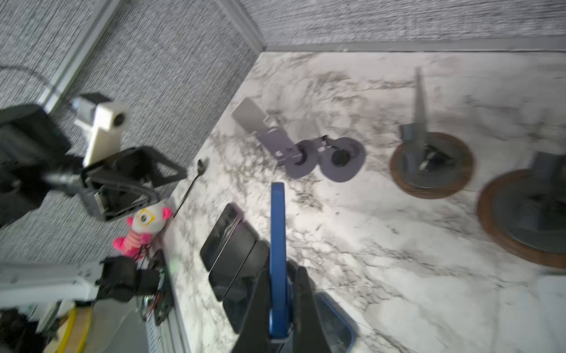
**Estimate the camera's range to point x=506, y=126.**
24.4cm

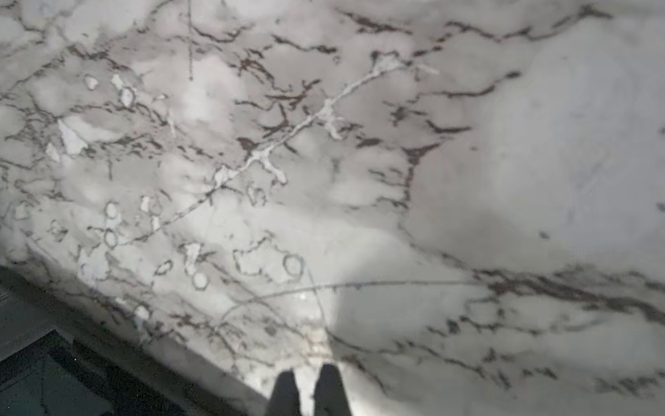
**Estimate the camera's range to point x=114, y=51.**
11.9cm

